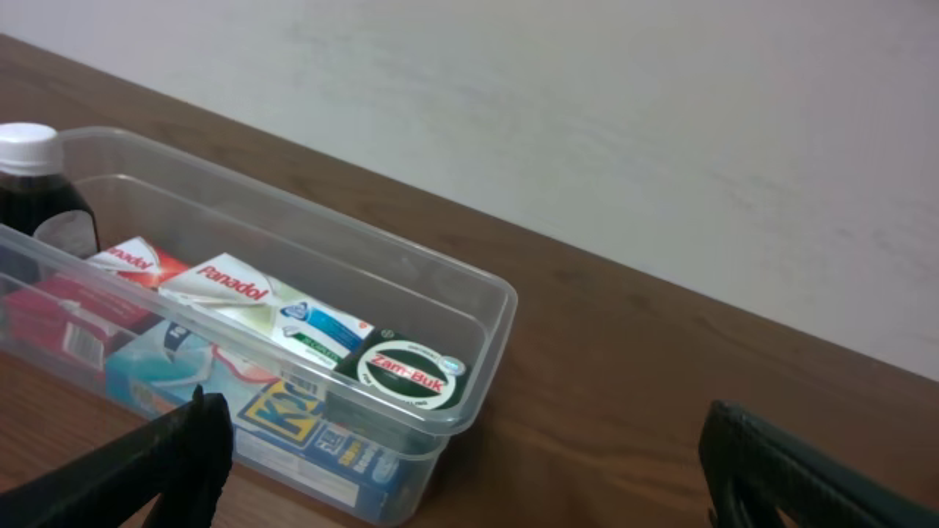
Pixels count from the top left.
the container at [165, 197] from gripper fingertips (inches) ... 13.6
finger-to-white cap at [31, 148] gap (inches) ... 12.4
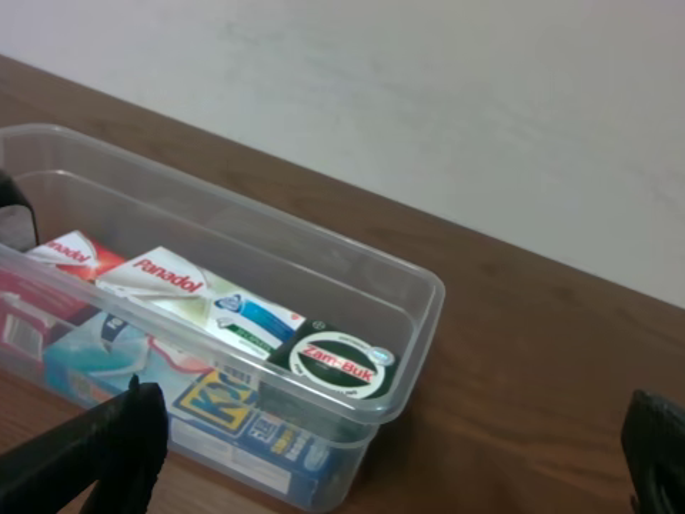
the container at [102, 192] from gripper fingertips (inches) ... 13.7
